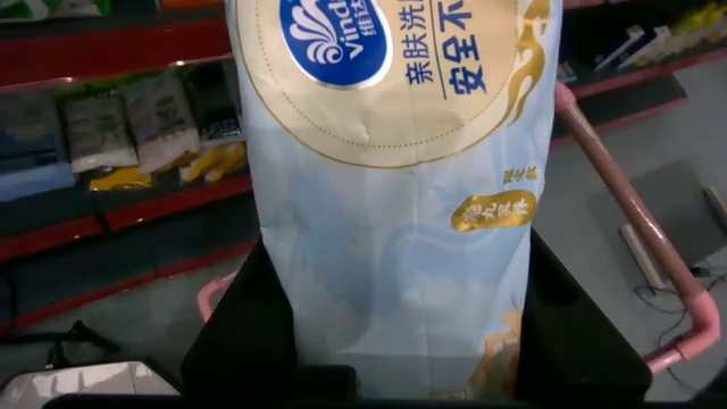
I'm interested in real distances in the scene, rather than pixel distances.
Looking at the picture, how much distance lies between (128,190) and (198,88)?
233mm

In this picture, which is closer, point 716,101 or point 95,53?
point 95,53

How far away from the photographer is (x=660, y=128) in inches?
74.93

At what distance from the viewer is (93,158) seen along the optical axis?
665 mm

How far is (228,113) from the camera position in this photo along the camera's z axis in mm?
688

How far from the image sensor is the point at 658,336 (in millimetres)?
1563

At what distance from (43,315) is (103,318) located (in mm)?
132

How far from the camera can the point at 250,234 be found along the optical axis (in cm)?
110.0

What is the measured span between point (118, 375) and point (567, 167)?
173.2 cm

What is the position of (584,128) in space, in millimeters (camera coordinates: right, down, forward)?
(330, -114, 541)

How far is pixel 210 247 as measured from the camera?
1.07 meters

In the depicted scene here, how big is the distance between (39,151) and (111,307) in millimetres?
586

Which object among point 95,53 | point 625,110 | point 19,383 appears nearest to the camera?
point 95,53

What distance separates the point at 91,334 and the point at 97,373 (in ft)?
0.64

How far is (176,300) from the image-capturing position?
43.47 inches

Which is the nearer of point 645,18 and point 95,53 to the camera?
point 95,53

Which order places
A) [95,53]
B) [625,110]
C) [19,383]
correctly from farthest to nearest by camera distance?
1. [625,110]
2. [19,383]
3. [95,53]

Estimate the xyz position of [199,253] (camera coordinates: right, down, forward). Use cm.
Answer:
(-45.5, 13.4, 106.4)

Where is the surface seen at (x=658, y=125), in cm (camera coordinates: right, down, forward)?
(154.1, -42.1, 190.1)

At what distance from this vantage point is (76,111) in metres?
0.69

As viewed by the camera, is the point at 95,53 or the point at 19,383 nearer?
the point at 95,53

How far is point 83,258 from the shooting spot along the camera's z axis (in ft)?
3.25

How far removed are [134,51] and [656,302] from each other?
80.02 inches
